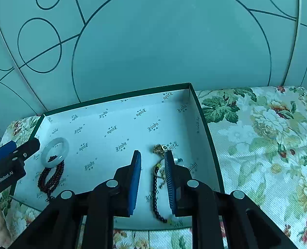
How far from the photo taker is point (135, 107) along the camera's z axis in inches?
10.75

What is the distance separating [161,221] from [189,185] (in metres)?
0.103

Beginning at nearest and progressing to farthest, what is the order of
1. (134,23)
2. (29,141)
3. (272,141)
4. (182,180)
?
(182,180)
(29,141)
(272,141)
(134,23)

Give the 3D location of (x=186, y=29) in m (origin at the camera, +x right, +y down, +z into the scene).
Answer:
(0.060, -0.170, 0.224)

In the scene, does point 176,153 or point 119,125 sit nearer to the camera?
point 176,153

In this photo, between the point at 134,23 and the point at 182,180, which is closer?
the point at 182,180

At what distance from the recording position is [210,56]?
0.857ft

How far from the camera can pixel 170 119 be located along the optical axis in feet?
0.794

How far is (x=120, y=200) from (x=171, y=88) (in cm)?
21.1

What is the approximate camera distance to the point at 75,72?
29.7cm

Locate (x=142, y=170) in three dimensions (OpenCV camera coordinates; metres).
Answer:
(-0.014, 0.062, 0.193)

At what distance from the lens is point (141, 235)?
13.9 cm

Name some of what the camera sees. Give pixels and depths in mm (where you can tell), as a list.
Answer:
- gold charm (159, 149): 203 mm
- floral cloth (274, 143): 171 mm
- black bead strand (155, 195)

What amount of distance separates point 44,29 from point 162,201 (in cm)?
38.3

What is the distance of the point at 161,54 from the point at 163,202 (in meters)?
0.250

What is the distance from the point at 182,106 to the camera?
254 mm

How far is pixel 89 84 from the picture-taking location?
0.322m

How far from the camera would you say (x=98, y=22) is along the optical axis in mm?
215
